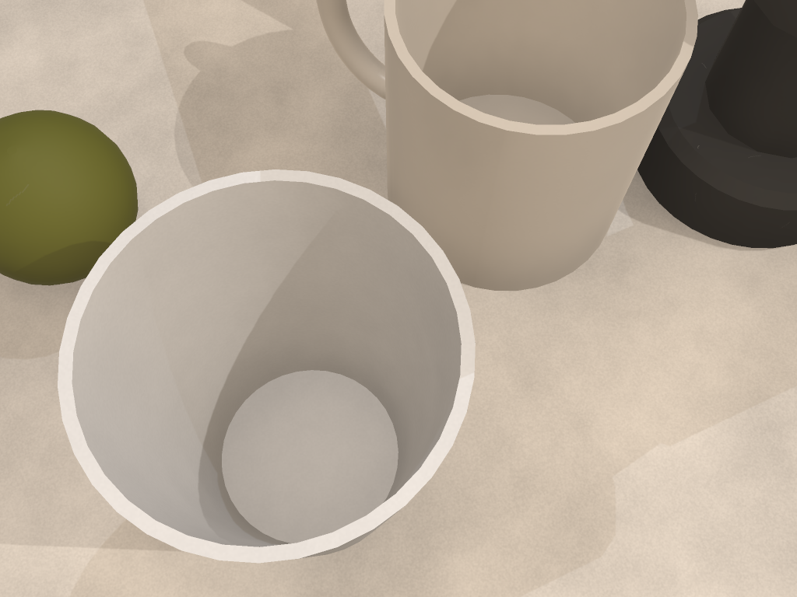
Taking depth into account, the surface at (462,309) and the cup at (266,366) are 10.5 cm apart.
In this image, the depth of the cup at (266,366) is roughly 27.4 cm.
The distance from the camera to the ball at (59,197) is 25.7 cm.
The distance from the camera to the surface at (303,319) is 25.5 cm.
